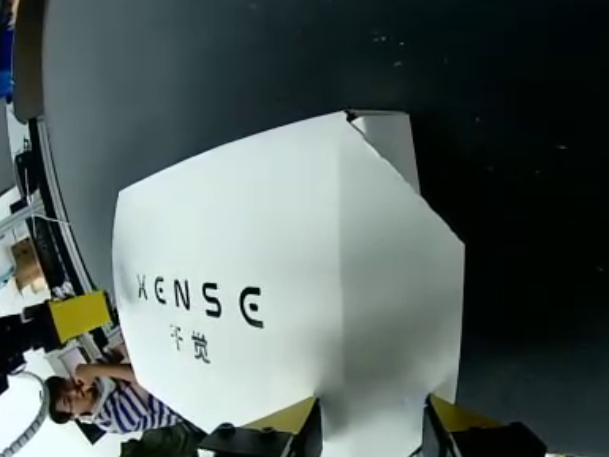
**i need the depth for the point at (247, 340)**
about 13.2 cm

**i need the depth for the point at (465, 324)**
about 12.9 cm

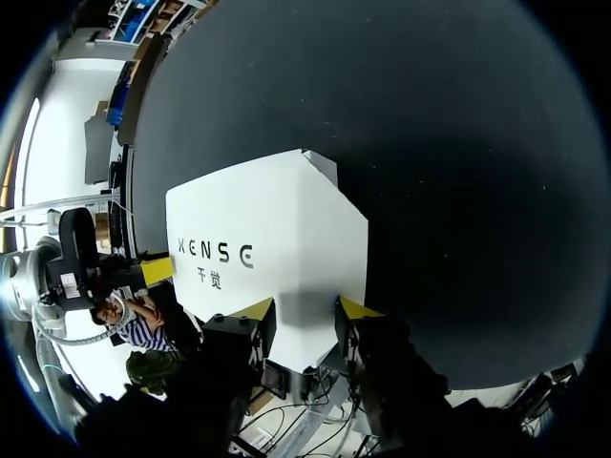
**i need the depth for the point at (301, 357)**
about 11.9 cm

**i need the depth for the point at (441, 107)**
about 8.9 cm

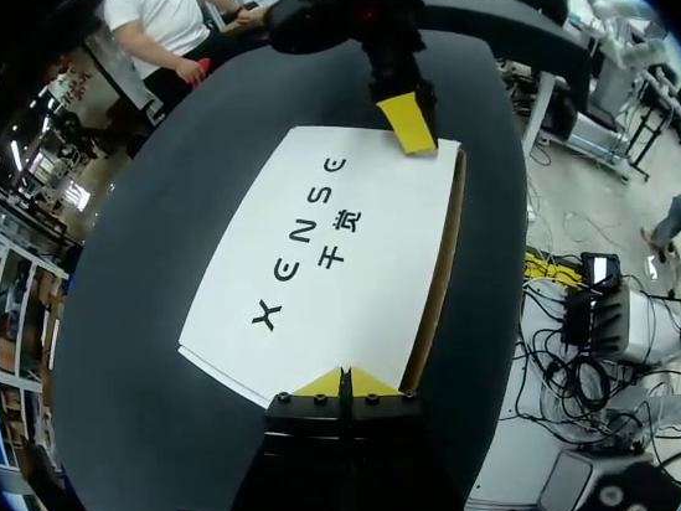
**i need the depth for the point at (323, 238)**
about 14.8 cm

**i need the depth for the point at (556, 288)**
about 72.2 cm

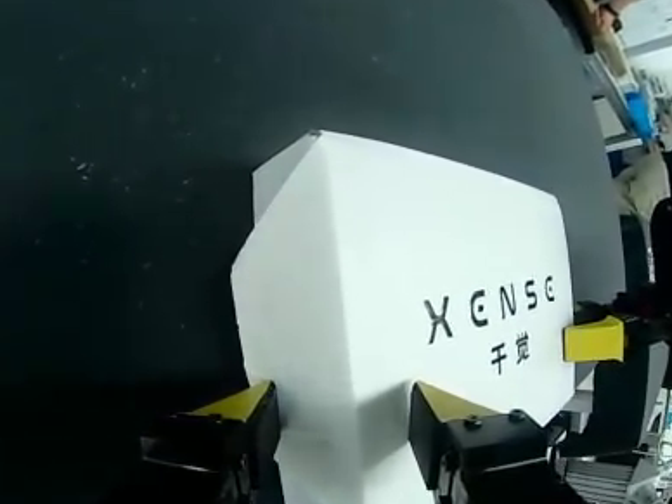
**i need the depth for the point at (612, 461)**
about 121.2 cm

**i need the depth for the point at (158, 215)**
about 11.5 cm

